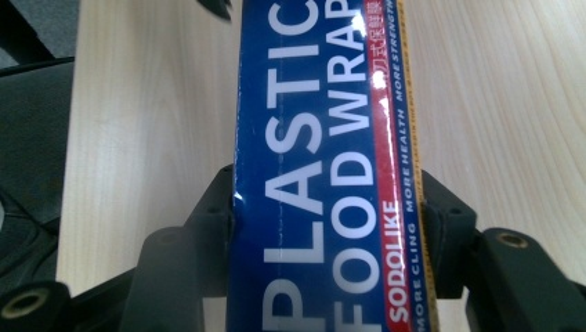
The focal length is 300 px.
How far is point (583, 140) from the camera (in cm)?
20.9
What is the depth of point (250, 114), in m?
0.09
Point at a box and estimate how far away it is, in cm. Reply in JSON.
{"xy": [331, 273], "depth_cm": 7.4}
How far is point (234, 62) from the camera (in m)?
0.23
